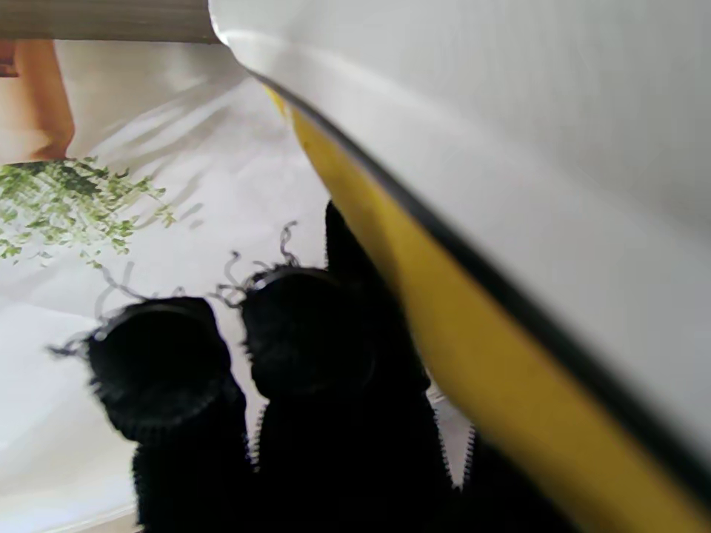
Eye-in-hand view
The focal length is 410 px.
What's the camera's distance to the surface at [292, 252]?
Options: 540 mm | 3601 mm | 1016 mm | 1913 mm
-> 540 mm
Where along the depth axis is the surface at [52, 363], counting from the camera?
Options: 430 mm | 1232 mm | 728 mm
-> 430 mm
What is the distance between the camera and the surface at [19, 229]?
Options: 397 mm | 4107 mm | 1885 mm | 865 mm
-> 397 mm
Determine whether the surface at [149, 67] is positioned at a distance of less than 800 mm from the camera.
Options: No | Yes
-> Yes
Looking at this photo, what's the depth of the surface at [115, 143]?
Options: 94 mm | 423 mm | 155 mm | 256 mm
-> 423 mm
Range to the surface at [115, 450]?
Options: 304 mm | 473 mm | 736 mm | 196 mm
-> 473 mm
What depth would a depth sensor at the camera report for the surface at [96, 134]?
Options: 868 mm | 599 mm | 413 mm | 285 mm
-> 413 mm
